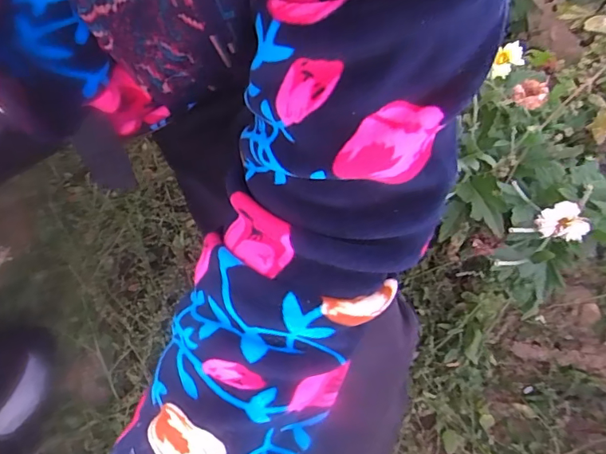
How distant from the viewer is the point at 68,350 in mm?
567

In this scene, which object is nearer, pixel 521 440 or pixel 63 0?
pixel 63 0

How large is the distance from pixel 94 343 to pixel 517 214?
484 mm

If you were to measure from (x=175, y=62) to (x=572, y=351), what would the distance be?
25.26 inches

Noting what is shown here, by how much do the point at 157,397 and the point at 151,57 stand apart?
5.81 inches

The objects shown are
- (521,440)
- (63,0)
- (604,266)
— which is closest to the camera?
(63,0)

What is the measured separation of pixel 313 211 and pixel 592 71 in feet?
1.307

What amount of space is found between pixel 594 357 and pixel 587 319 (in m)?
0.053

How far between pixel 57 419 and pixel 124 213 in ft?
0.910

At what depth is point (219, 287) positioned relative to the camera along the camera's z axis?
0.208 meters

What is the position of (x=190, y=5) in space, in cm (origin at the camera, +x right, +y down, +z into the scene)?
(-4.0, -7.8, 16.7)

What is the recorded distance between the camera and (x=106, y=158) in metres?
0.336

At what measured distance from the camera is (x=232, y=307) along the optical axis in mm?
203

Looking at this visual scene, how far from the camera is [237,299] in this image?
20.1cm

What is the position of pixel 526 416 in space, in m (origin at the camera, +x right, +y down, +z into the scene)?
(0.251, 0.220, 0.613)

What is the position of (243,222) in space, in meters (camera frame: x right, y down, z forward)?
(-0.029, -0.002, 0.223)

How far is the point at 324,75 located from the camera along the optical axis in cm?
16.3

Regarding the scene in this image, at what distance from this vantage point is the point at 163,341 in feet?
1.873

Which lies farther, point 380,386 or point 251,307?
point 380,386

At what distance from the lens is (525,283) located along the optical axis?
573 mm

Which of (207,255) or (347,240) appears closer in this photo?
(347,240)

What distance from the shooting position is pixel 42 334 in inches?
21.58

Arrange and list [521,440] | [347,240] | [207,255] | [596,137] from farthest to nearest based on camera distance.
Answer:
[521,440]
[596,137]
[207,255]
[347,240]
